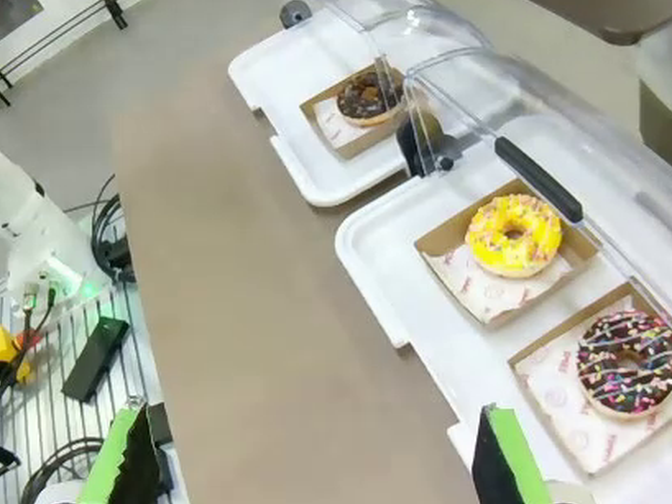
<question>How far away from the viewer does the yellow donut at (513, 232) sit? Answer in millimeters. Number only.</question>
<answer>590</answer>
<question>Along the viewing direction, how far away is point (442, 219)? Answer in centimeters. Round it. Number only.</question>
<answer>65</answer>
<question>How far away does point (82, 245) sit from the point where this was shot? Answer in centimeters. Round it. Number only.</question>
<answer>102</answer>
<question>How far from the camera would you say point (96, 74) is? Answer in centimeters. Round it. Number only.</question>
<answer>343</answer>
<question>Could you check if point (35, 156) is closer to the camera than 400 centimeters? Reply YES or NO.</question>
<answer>YES</answer>
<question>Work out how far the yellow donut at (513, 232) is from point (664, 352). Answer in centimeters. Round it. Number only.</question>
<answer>20</answer>
